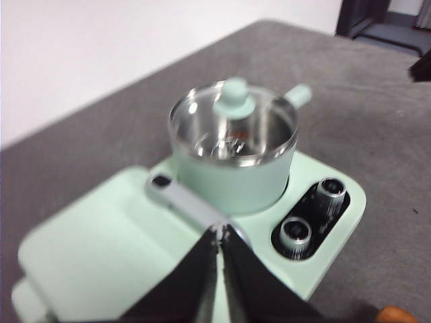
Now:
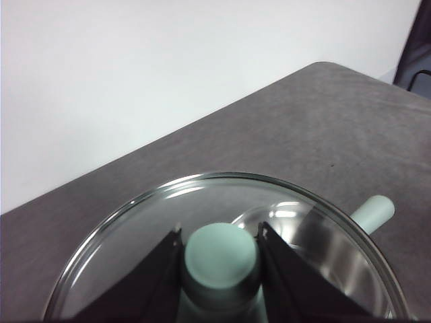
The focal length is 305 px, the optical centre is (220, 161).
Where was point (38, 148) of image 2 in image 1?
[10, 91]
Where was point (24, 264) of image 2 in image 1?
[9, 186]
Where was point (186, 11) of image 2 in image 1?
out of view
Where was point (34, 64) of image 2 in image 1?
[0, 9]
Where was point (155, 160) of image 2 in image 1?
[118, 103]
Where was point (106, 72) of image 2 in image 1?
[64, 19]
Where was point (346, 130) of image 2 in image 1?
[284, 68]
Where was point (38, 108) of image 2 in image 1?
[6, 51]
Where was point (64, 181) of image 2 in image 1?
[36, 126]
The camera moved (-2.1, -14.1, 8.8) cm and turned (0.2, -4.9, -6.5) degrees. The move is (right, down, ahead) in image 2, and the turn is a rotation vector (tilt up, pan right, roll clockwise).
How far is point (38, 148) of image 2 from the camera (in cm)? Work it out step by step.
Same point in image 1: (10, 91)
Lens distortion: small
Without the rotation = (10, 91) rotated by (-0.2, 4.9, 6.5) degrees = (55, 75)
Shift in y = 75 - 148 = -73 px
Pixels from centre = 75 - 161 = -86 px
Depth = (focal length · move down - pixels from centre · move ahead) / shift = (305 · (-14.1) - (-86) · 8.8) / (-73) = (-4300.5 - (-756.8)) / (-73) = -3543.7 / (-73) = 48.5 cm
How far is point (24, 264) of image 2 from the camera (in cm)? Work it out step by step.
Same point in image 1: (9, 186)
Lens distortion: small
Without the rotation = (9, 186) rotated by (-0.2, 4.9, 6.5) degrees = (44, 164)
Shift in y = 164 - 264 = -100 px
Pixels from centre = 164 - 161 = 3 px
Depth = (focal length · move down - pixels from centre · move ahead) / shift = (305 · (-14.1) - 3 · 8.8) / (-100) = (-4300.5 - 26.4) / (-100) = -4326.9 / (-100) = 43.3 cm
